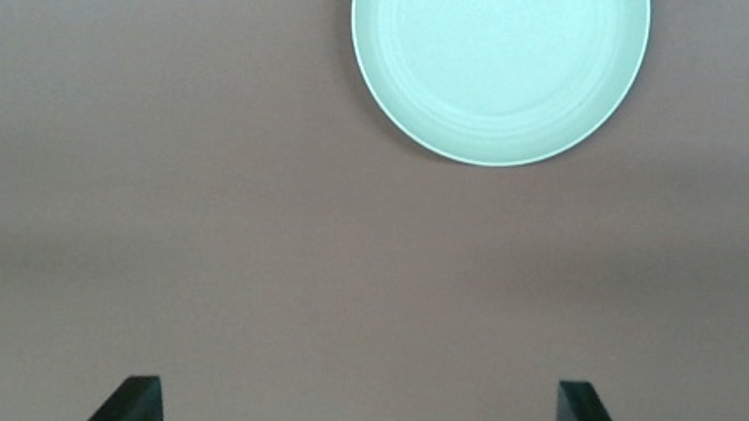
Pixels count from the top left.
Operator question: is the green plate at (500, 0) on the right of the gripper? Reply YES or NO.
YES
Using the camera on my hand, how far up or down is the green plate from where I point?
13.5 cm up
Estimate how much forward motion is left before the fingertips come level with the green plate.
37.6 cm
